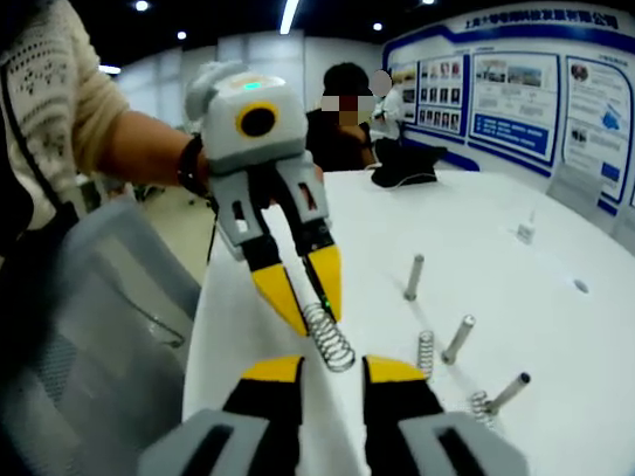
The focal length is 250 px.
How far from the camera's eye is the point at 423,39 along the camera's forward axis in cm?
249.9

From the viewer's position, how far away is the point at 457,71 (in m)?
2.137

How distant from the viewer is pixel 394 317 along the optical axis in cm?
25.0

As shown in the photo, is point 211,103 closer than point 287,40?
Yes

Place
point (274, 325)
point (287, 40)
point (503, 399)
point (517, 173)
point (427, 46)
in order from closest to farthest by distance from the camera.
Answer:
point (503, 399) < point (274, 325) < point (517, 173) < point (427, 46) < point (287, 40)

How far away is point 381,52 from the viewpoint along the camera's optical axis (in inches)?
147.97

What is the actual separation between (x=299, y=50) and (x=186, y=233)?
148.45 inches

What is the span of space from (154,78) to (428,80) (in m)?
4.758

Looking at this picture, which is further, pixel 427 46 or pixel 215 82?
pixel 427 46

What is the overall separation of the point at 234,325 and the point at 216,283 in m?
0.084

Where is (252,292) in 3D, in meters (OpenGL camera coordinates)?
(-0.081, -0.067, -0.292)

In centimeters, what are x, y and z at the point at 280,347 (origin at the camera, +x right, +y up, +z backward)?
(-3.8, -10.6, -22.1)

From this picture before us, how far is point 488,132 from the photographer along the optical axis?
6.606ft

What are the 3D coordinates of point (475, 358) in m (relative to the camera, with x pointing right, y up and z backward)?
(0.156, -0.121, -0.188)

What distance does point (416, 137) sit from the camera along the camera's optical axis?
11.178 ft

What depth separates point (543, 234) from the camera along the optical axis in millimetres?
401

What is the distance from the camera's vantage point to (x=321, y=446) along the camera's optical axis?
0.135m

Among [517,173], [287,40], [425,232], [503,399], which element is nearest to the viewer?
[503,399]

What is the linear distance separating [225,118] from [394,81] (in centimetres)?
463.7

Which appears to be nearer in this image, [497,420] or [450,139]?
[497,420]

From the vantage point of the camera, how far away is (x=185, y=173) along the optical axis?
22.5 centimetres

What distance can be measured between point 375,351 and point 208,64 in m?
0.282

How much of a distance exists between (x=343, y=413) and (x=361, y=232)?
1.013 feet
